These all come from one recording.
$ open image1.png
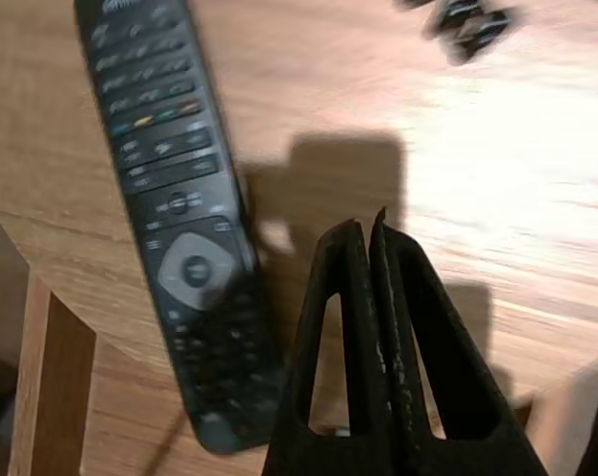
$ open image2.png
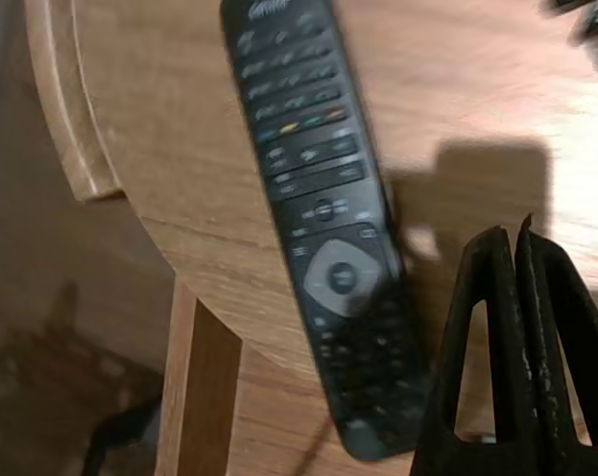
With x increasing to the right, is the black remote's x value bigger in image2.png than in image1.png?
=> yes
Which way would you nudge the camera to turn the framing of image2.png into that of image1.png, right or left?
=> right
